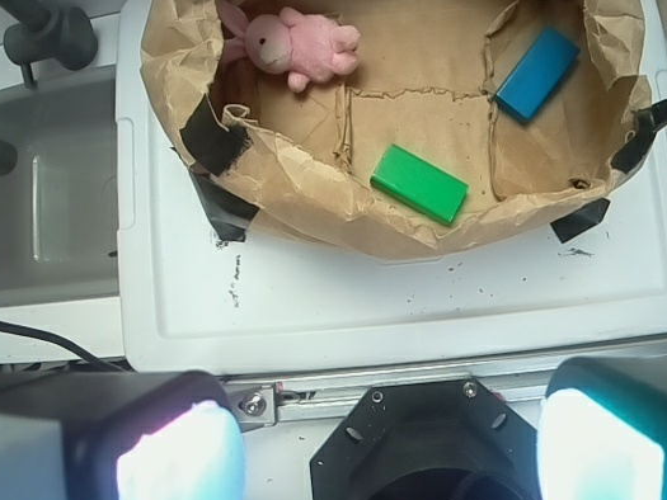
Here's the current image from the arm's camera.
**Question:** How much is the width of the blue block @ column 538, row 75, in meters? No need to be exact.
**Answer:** 0.03

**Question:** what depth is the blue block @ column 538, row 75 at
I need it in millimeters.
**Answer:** 280

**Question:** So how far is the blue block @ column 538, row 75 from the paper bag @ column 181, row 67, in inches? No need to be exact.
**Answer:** 9

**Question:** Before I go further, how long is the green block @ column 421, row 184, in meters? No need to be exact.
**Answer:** 0.06

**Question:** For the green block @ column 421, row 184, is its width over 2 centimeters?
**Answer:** yes

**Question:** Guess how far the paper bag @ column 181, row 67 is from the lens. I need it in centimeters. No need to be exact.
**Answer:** 19

